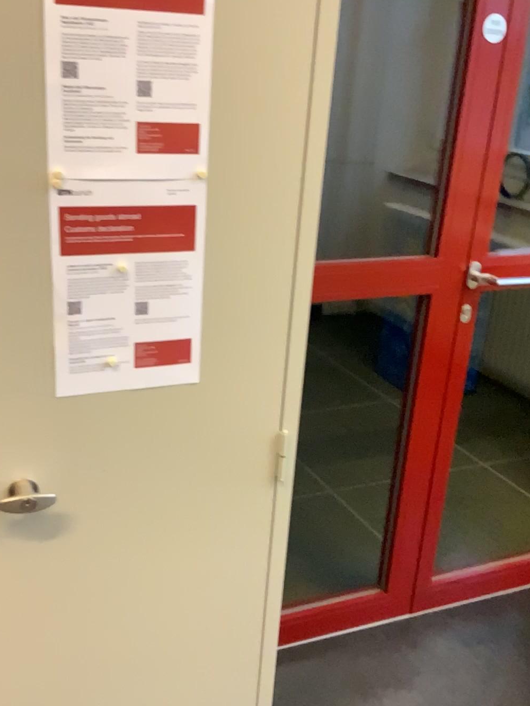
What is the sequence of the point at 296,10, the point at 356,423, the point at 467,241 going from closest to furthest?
the point at 296,10 → the point at 467,241 → the point at 356,423

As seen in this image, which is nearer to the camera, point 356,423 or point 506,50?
point 506,50

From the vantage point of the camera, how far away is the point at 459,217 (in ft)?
6.86

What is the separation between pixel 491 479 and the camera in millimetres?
3438

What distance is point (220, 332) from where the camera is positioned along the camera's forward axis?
1.25 meters

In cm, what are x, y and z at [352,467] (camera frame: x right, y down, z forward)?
(35, 46, 343)

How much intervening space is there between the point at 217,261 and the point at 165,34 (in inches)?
12.0

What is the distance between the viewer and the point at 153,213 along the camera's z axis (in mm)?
1138

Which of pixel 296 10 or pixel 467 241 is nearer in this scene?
pixel 296 10

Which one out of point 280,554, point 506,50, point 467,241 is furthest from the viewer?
point 467,241

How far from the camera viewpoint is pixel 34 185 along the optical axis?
3.48ft

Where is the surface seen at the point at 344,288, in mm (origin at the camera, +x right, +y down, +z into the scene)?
(191, -154, 2056)

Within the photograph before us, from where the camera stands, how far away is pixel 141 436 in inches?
49.3

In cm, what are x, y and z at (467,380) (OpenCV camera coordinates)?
(105, 14, 442)

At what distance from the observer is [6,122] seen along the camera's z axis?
1021 mm

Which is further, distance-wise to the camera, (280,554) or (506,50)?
(506,50)

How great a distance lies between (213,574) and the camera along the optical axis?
140cm

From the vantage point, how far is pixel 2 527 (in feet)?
3.96

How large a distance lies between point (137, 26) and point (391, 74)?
4.08 m

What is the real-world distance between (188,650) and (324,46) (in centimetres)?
98

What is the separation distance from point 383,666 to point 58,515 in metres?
1.39

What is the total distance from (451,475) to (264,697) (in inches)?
80.2

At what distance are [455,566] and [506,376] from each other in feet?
5.85
